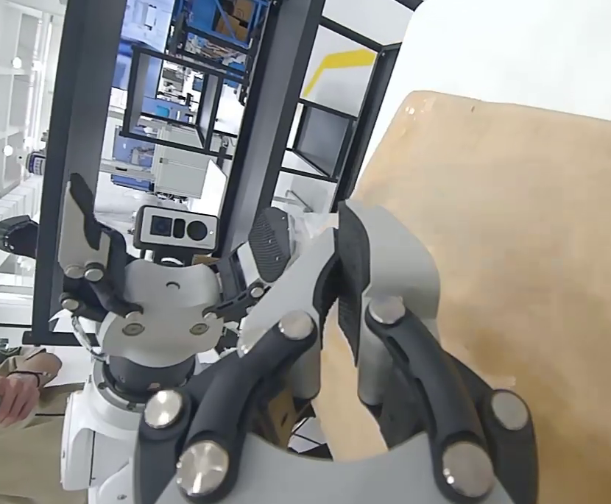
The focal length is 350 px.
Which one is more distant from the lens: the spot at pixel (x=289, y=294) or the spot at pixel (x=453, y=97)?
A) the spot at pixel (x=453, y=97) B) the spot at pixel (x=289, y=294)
A)
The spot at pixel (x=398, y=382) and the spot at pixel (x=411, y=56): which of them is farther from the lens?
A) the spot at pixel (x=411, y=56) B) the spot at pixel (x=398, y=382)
A)
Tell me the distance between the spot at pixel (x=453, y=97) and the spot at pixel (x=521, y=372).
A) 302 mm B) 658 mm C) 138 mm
C)
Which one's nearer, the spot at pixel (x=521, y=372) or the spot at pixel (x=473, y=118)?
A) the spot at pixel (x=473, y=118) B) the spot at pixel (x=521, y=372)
B)
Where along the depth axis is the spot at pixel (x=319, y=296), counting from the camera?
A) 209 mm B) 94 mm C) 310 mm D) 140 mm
B)
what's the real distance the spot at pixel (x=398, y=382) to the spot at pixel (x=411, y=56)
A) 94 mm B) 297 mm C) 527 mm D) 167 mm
C)
